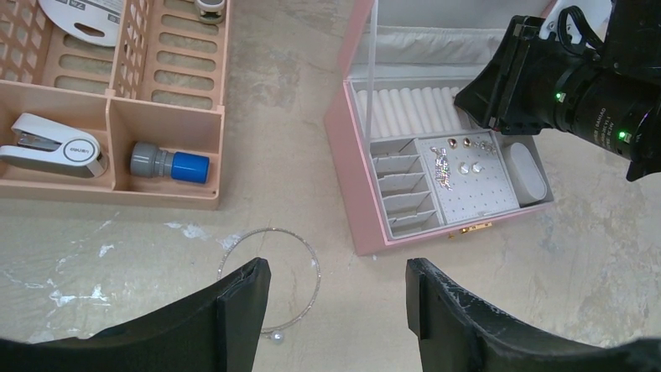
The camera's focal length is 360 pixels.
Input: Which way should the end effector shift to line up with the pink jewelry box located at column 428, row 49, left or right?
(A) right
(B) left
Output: A
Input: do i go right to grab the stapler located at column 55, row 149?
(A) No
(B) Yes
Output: A
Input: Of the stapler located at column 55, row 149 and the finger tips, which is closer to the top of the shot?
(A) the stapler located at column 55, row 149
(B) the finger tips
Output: A
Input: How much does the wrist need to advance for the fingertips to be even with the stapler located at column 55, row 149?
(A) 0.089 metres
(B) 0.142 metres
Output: B
